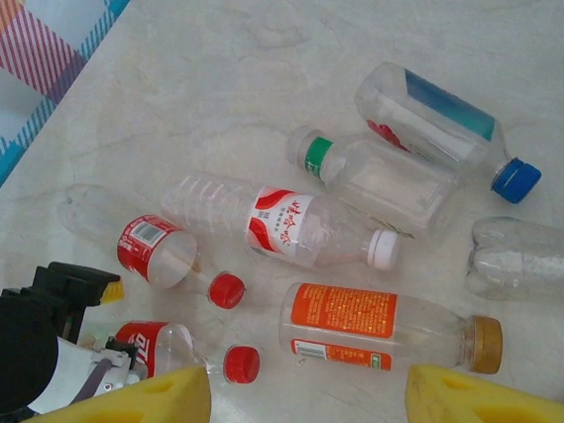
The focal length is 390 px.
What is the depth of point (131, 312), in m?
0.419
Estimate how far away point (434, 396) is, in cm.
7.5
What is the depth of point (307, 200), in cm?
32.1
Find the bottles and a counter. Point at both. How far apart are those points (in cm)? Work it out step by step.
Bottles: pixel (355, 322), depth ≈ 28.0 cm
Counter: pixel (236, 59), depth ≈ 47.5 cm
Offset across the image ≈ 30.4 cm
Depth offset = 47.5 − 28.0 = 19.5 cm
Distance = √(offset across the image² + depth offset²) = √(30.4² + 19.5²) = 36.1 cm
